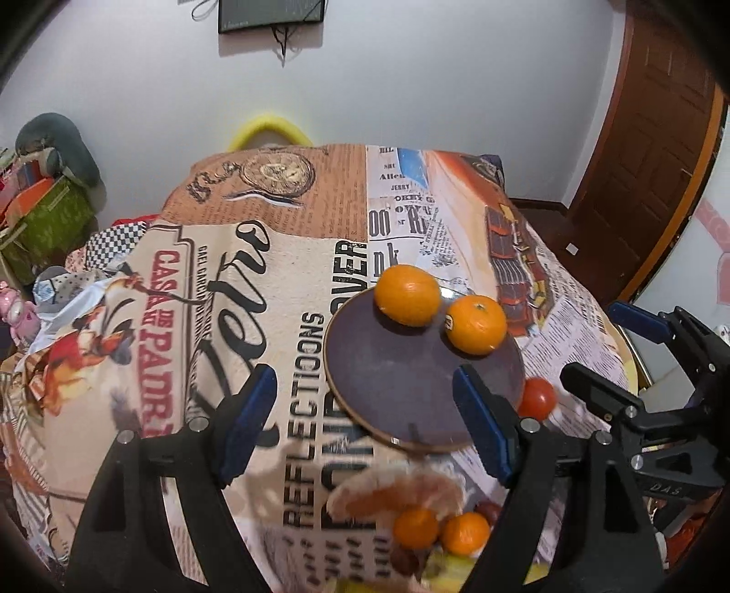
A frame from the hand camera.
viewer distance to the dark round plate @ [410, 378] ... 9.7 inches
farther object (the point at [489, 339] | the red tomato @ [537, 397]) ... the point at [489, 339]
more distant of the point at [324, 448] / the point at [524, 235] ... the point at [524, 235]
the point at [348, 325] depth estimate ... 10.5 inches
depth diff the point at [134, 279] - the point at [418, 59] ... -24.9 inches
